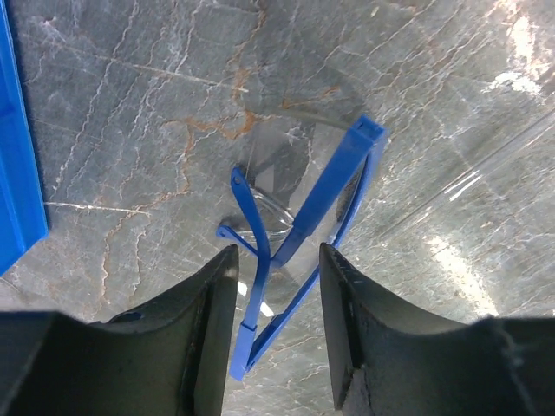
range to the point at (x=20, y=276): 239 mm
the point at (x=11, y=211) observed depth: 166 mm
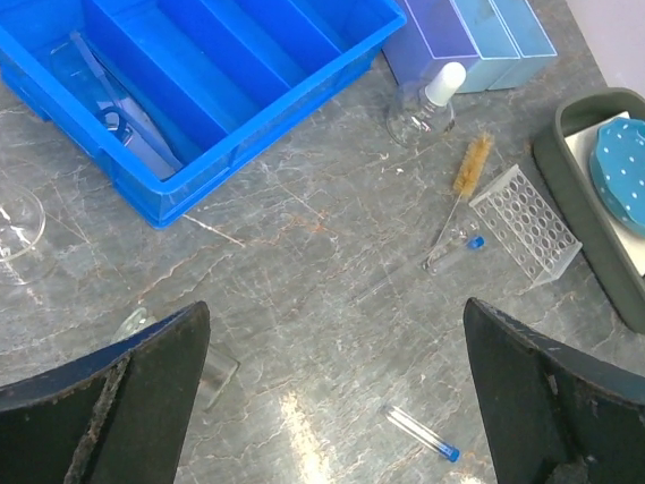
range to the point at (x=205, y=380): 366 mm
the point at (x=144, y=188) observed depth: 348 mm
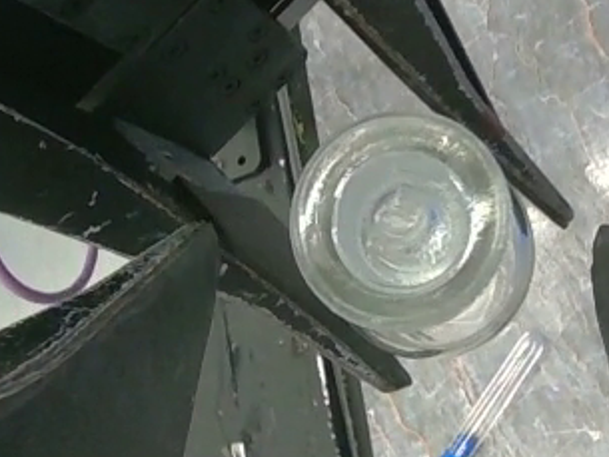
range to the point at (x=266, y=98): 209 mm
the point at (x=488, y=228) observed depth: 128 mm
